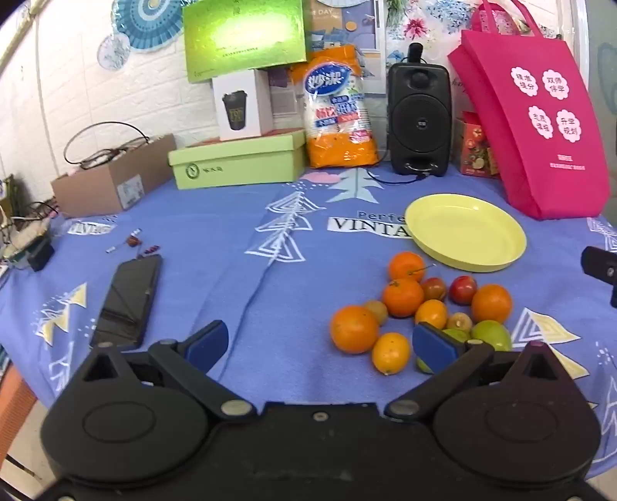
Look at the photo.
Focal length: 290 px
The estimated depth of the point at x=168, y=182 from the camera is 63.7 centimetres.
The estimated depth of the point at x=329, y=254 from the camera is 36.2 centimetres.
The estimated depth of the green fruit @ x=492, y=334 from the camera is 19.9 centimetres.
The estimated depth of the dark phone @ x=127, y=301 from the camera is 29.8 centimetres.
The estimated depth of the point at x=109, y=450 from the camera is 3.6 centimetres.
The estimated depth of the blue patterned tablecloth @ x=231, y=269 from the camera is 34.1 centimetres.
